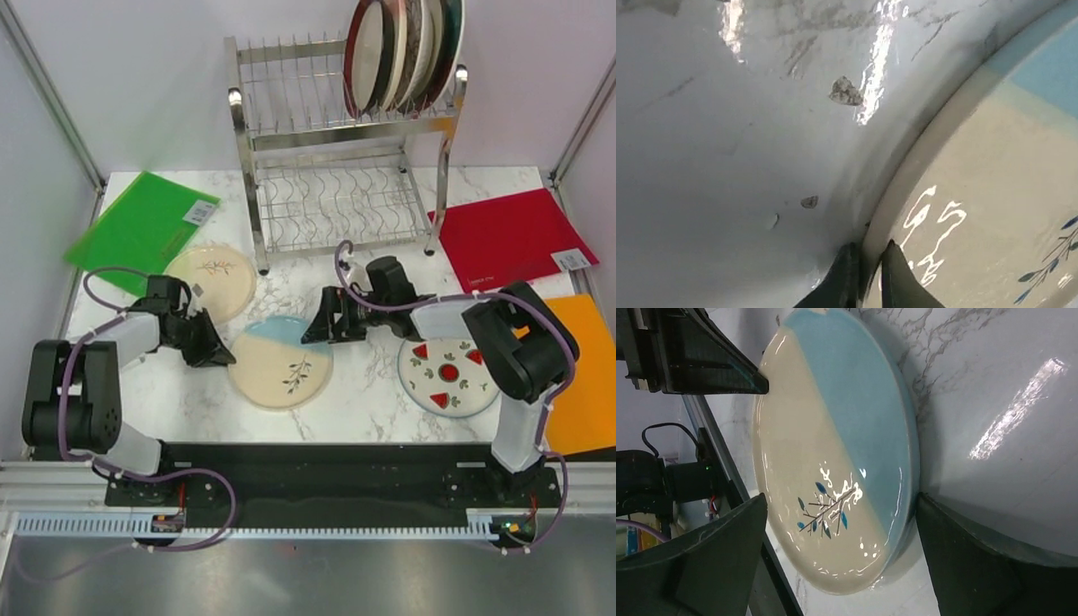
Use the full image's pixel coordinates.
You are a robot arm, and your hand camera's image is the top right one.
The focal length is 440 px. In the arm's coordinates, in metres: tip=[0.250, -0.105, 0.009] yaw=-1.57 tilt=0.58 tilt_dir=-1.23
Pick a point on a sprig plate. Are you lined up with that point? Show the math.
Sprig plate: pixel (1039, 153)
Where the gripper would land: (863, 244)
Offset right in the picture ≈ 0.074 m
Offset up in the picture ≈ 0.015 m
Picture right, in the arm's axes = (cos(yaw), sin(yaw)) = (cos(-1.57), sin(-1.57)) = (0.001, -1.000)
Picture up, in the arm's axes = (-sin(yaw), cos(yaw)) = (1.000, 0.001)
Move = offset right × picture right + offset up × picture up = 0.074 × (0.001, -1.000) + 0.015 × (1.000, 0.001) = (0.015, -0.074) m
Target = tip + move = (0.250, -0.105) + (0.015, -0.074) = (0.265, -0.179) m
Length of the move = √(0.015² + (-0.074)²) = 0.076 m
Lined up (within 0.02 m)? 0.076 ≥ 0.02, so no
